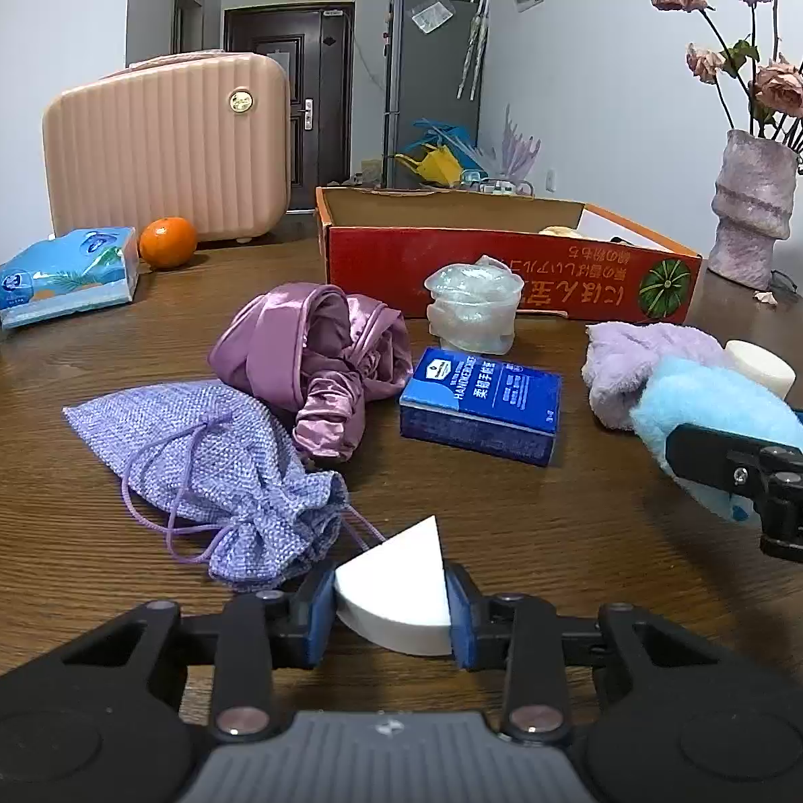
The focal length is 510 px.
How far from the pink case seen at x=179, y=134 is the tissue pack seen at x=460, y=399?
0.475 metres.
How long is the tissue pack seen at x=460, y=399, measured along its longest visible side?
0.072 metres.
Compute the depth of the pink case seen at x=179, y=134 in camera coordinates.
0.444 metres.
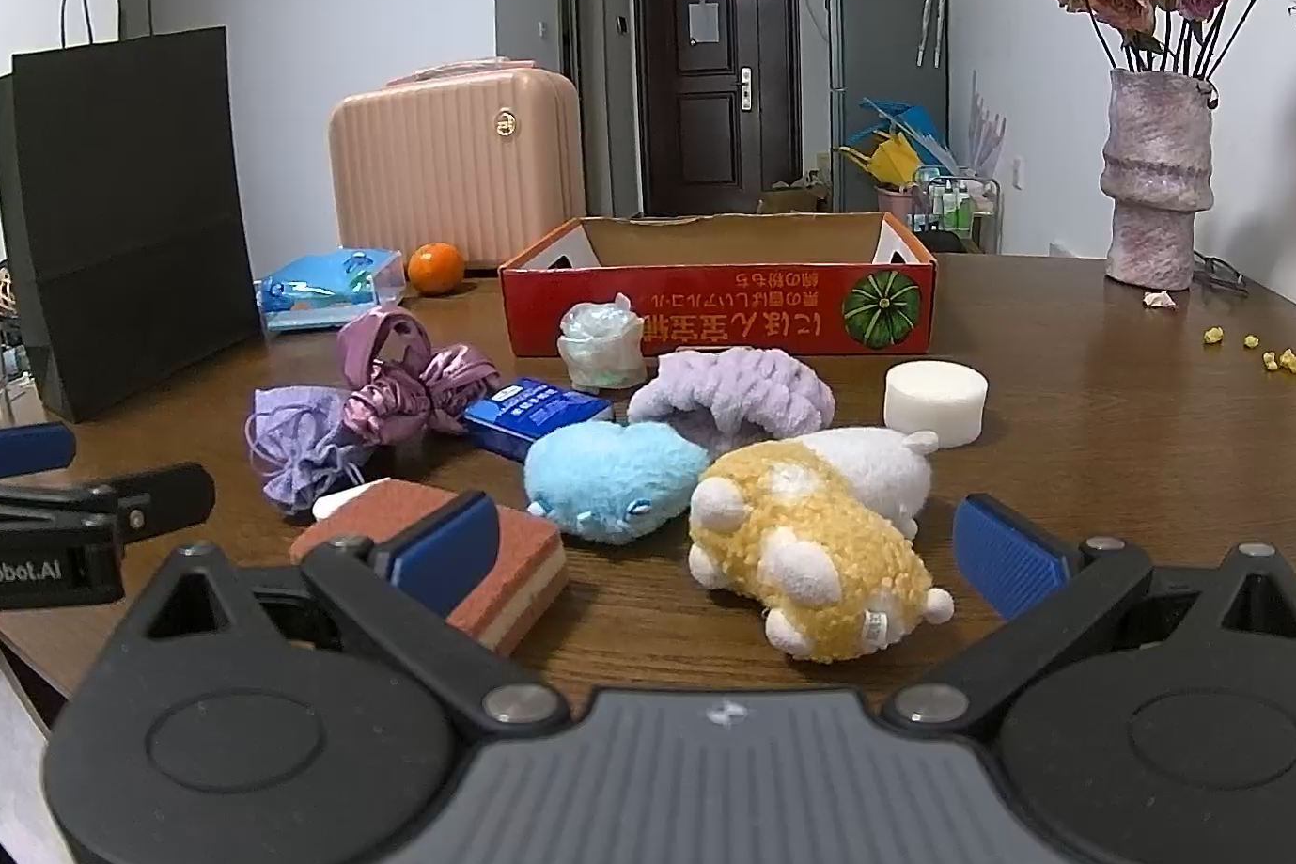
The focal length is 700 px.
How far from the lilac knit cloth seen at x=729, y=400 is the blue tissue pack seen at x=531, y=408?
0.119 metres.
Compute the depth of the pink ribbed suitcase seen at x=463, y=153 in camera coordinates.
0.737 metres.
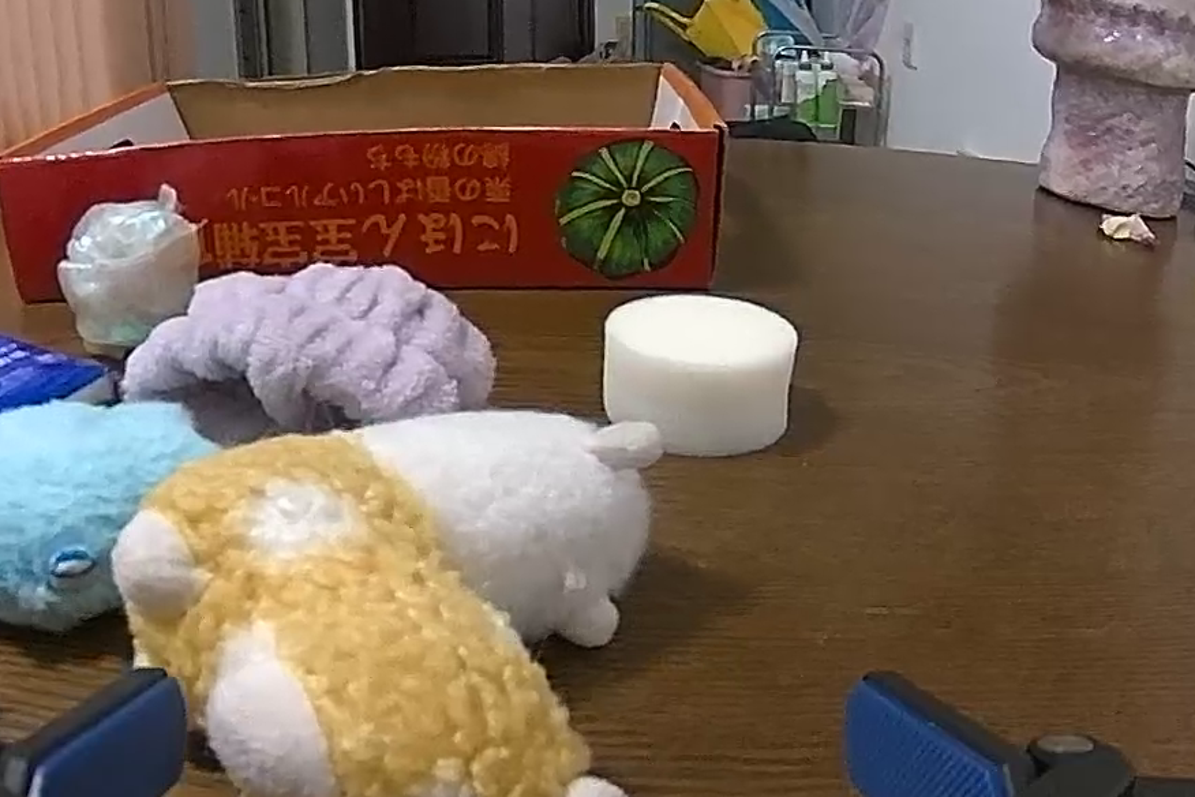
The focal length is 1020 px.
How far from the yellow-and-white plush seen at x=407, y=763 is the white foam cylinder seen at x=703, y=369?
0.182 metres.
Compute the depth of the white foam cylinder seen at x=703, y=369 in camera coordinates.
0.290 metres.
